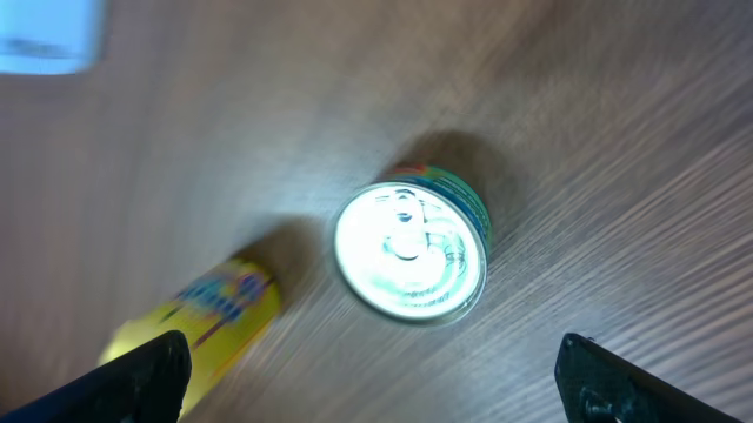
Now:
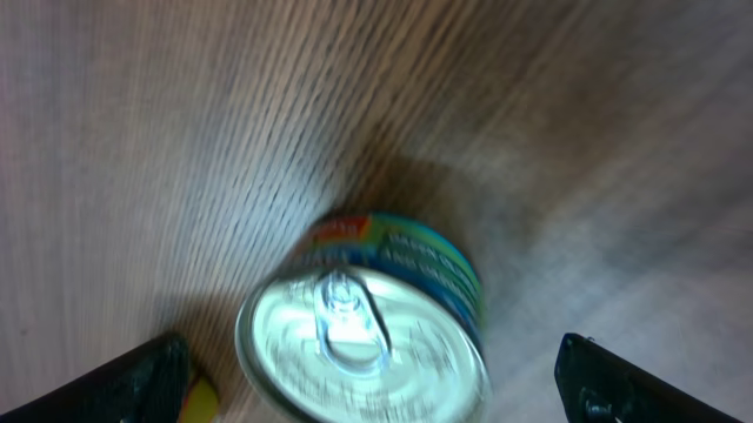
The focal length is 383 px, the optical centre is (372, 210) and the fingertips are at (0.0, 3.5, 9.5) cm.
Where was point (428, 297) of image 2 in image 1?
[459, 211]
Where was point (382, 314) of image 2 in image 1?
[429, 220]
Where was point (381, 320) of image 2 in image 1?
[427, 225]
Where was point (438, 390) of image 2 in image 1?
[453, 282]
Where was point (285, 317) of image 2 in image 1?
[365, 217]
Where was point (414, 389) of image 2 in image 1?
[438, 279]
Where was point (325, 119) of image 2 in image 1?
[410, 102]
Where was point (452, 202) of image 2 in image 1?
[480, 165]
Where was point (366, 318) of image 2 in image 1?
[418, 221]
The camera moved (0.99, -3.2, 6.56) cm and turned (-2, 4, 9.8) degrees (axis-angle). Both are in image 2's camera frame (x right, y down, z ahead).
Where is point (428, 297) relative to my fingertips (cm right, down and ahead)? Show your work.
In image 1: (459, 211)
Lens distortion: small
Corrected for the turn = (459, 211) rotated by (2, -4, -9.8) degrees = (429, 185)
Parallax in y = 185 - 297 = -112 px
Pixels from centre = 185 - 210 = -25 px
Depth = (focal length * move down - pixels from centre * move ahead) / parallax = (383 * (-3.2) - (-25) * 6.56) / (-112) = (-1225.6 - (-164)) / (-112) = -1061.6 / (-112) = 9.5 cm
Right of the camera = (x - centre x) * depth / focal length = (428 - 372) * 9.5 / 383 = 1.4 cm
Down from the camera = (y - centre y) * depth / focal length = (297 - 210) * 9.5 / 383 = 2.2 cm
Offset = (right, down, depth) - fingertips = (1.4, 2.2, 9.5) - (0.0, 3.5, 9.5) = (1.4, -1.3, 0.0) cm
Between the fingers? maybe
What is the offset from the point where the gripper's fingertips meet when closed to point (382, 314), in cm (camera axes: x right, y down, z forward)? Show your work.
In image 1: (429, 220)
Lens distortion: small
Corrected for the turn = (429, 220) rotated by (2, -4, -9.8) degrees = (402, 199)
Parallax in y = 199 - 314 = -115 px
Pixels from centre = 199 - 210 = -11 px
Depth = (focal length * move down - pixels from centre * move ahead) / parallax = (383 * (-3.2) - (-11) * 6.56) / (-115) = (-1225.6 - (-72.16)) / (-115) = -1153.44 / (-115) = 10.0 cm
Right of the camera = (x - centre x) * depth / focal length = (382 - 372) * 10.0 / 383 = 0.3 cm
Down from the camera = (y - centre y) * depth / focal length = (314 - 210) * 10.0 / 383 = 2.7 cm
Offset = (right, down, depth) - fingertips = (0.3, 2.7, 10.0) - (0.0, 3.5, 9.5) = (0.3, -0.8, 0.5) cm
Between the fingers? maybe
